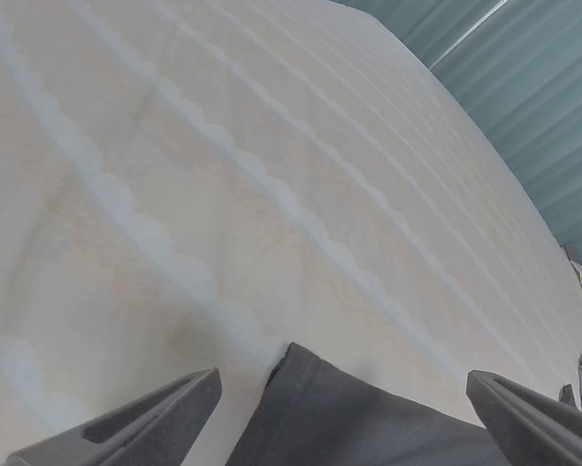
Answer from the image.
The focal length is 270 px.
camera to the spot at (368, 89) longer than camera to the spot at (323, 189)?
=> Yes.
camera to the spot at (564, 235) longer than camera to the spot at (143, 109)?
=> Yes.
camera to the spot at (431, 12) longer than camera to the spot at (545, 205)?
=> No.
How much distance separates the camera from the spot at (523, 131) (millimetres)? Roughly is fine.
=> 964 mm.
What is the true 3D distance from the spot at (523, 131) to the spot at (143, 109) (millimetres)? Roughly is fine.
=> 1520 mm.
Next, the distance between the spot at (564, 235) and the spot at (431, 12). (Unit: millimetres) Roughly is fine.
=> 1462 mm.
